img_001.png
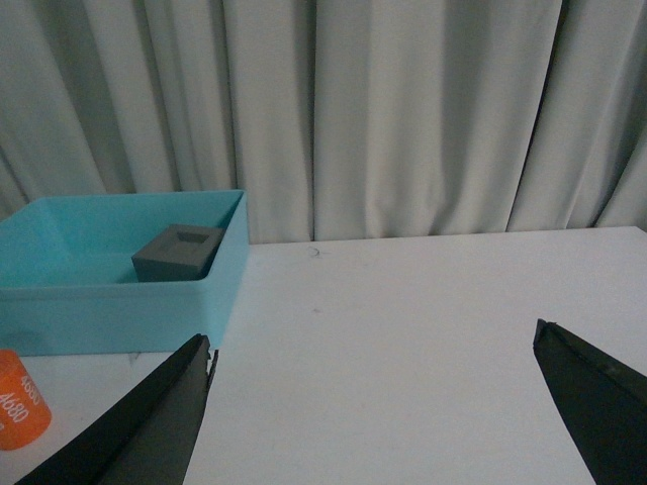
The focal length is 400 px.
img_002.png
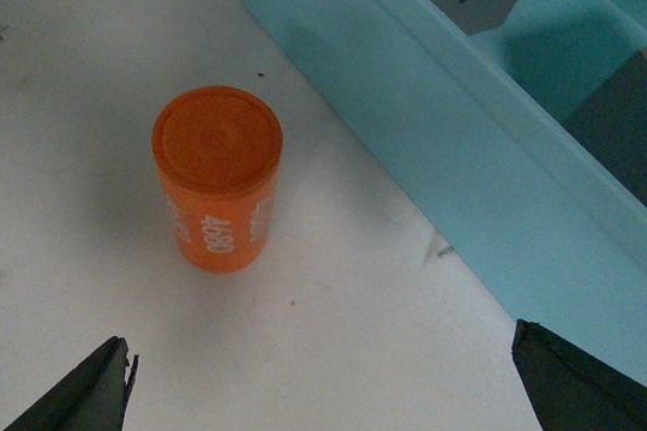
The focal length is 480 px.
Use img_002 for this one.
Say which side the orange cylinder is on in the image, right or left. left
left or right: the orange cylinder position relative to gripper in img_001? left
